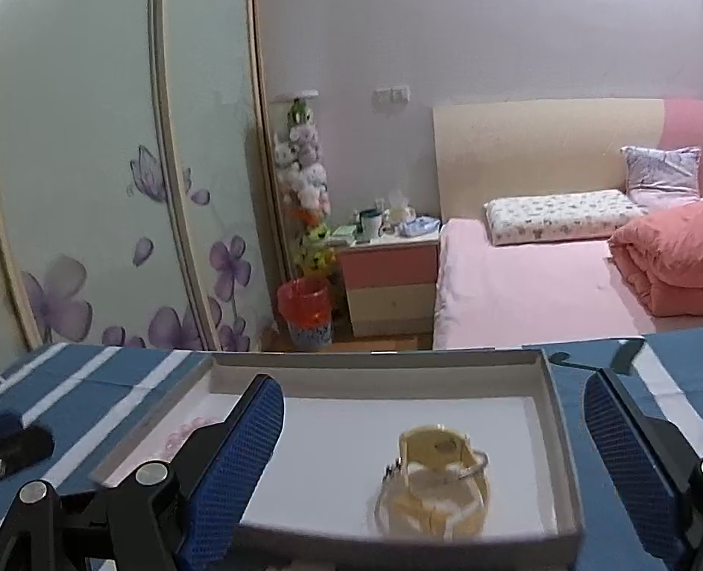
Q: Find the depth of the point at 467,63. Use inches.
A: Around 77.1 inches.
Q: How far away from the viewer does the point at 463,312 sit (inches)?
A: The camera is 49.1 inches from the point at 463,312.
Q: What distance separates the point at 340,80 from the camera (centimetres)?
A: About 212.6 centimetres.
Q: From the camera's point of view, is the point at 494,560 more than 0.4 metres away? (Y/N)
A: N
